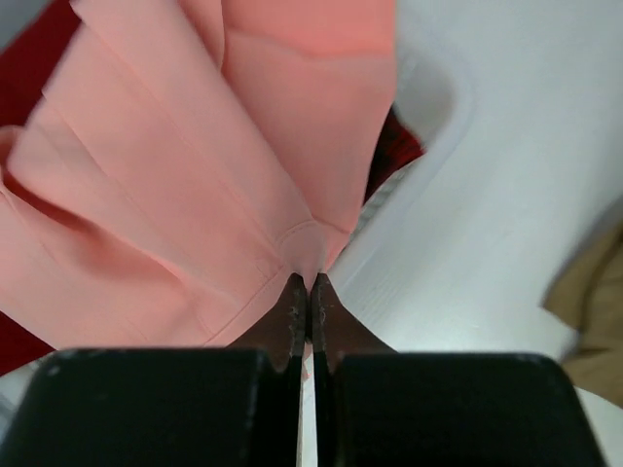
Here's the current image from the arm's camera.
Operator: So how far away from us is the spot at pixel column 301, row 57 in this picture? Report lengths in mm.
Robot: Approximately 225 mm.
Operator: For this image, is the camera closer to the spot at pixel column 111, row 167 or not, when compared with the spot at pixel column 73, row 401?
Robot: No.
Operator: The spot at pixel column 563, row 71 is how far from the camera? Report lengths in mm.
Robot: That's 326 mm.
